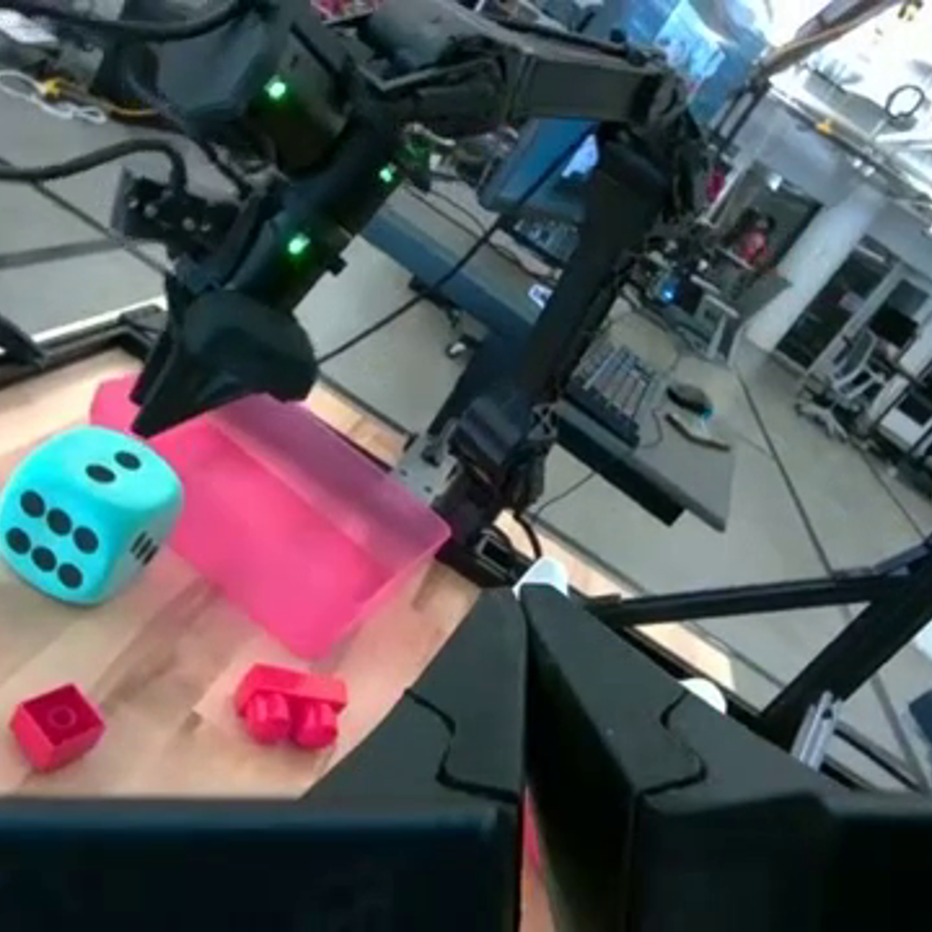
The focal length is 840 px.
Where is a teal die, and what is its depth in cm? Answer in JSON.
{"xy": [91, 493], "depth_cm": 48.3}
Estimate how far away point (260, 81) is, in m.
0.361
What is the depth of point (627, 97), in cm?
53.5
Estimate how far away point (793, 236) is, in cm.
479.4
